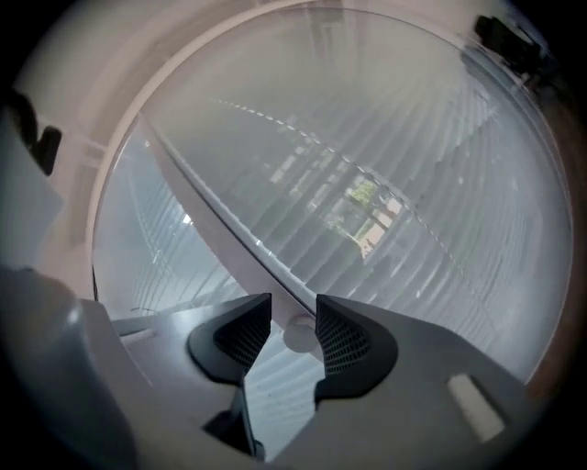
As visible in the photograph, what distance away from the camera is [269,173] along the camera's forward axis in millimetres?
152

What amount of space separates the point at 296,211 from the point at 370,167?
0.302 ft

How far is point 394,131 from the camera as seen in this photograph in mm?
122

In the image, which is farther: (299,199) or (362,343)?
(299,199)

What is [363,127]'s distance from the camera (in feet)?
0.428

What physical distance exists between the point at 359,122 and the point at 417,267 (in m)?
0.176

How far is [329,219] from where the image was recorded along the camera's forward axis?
0.135 meters

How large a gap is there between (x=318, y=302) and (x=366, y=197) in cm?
10.9

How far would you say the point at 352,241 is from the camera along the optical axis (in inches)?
5.06

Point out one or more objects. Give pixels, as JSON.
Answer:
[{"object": "small round white knob", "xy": [298, 337]}]

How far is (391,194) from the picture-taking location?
0.123m

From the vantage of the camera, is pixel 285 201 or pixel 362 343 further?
pixel 285 201

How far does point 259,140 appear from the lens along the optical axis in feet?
0.519

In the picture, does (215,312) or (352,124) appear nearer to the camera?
(215,312)

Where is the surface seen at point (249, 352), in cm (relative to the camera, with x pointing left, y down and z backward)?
(2.8, 7.5, -6.8)

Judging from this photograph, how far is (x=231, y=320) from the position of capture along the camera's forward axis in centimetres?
5.7

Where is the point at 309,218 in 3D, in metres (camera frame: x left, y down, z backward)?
(-0.016, -0.014, -0.139)

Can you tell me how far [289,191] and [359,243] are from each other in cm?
9.0
